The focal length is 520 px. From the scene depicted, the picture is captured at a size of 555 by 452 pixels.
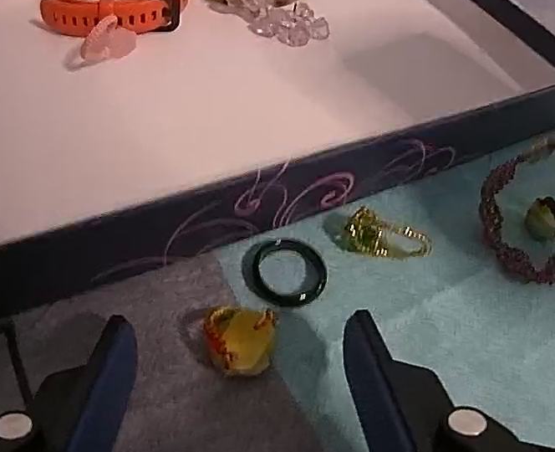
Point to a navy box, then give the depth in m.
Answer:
(236, 199), 0.135 m

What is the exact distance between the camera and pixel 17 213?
146 mm

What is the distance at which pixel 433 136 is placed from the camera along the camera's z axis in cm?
16.0

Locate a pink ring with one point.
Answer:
(106, 44)

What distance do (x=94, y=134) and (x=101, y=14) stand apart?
6.2cm

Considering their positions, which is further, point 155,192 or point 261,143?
point 261,143

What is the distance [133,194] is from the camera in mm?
158

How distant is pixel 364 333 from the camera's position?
110 millimetres

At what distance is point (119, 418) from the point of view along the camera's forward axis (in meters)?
0.100

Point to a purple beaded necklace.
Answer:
(511, 233)

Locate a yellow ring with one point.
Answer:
(240, 341)

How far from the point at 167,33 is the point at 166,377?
0.504 feet

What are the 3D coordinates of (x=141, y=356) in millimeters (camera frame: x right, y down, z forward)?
(-35, 35, 129)

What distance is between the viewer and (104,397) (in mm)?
92

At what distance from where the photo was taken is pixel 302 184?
144mm

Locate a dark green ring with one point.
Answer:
(290, 274)

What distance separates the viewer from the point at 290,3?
0.244 meters

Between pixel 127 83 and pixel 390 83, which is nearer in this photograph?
pixel 127 83

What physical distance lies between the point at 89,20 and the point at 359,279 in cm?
15.2

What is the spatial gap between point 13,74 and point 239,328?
14.2 cm

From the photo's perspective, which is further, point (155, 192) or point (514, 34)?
point (514, 34)

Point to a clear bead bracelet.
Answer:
(286, 19)

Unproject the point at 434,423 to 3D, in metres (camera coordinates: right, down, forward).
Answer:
(0.028, 0.035, 0.083)
